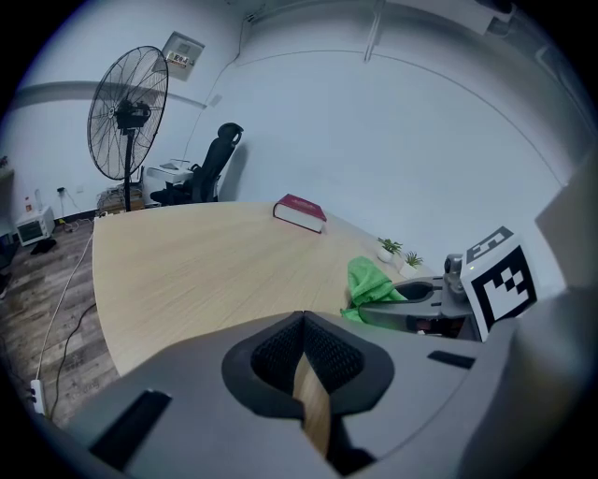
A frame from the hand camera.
distance camera to the spot at pixel (267,129) = 1047 millimetres.
the spot at pixel (386,284) ↔ the spot at pixel (253,281) distance = 179 millimetres.
Euclidean distance the spot at pixel (287,299) to the spot at pixel (423,187) = 1011 millimetres.
the spot at pixel (287,281) camera distance = 218 millimetres.
depth at the spot at pixel (386,284) = 162 millimetres.
